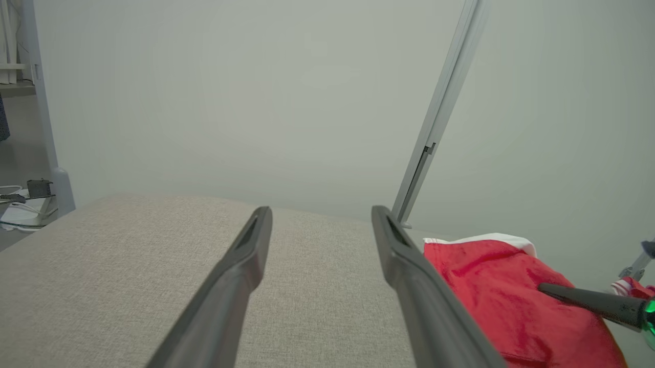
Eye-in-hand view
Q1. Camera distance of the garment at (491, 285)? Report lengths in inches.
A1. 10.1 in.

Q2. Camera distance of point (582, 17)? Report lengths in inches.
A2. 23.3 in.

Q3. Camera distance of point (483, 161)? Report lengths in inches.
A3. 29.8 in.

Q4. Camera distance of point (376, 112)? Report lengths in inches.
A4. 27.0 in.

